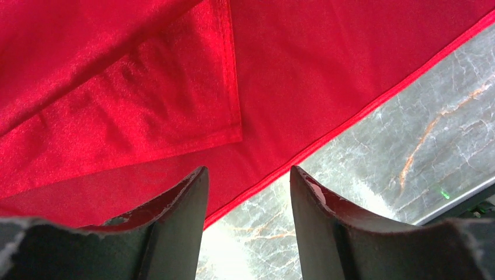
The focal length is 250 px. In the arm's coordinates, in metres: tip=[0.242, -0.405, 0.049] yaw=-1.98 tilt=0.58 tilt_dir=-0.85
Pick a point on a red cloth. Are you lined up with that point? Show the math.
Red cloth: at (126, 111)
Spot straight below the gripper: (234, 149)
Error right in the picture ≈ -0.067 m
Error up in the picture ≈ 0.034 m
Picture right, in the arm's axes = (cos(yaw), sin(yaw)) = (cos(-1.98), sin(-1.98)) = (-0.398, -0.917)
Picture up, in the arm's axes = (-sin(yaw), cos(yaw)) = (0.917, -0.398)
Move = error right * picture right + error up * picture up = -0.067 * (-0.398, -0.917) + 0.034 * (0.917, -0.398) = (0.058, 0.048) m
New position = tip + move = (0.242, -0.405) + (0.058, 0.048) = (0.300, -0.357) m
Length of the move = sqrt(0.058^2 + 0.048^2) = 0.075 m
Lined up (within 0.02 m)? 0.075 >= 0.02, so no
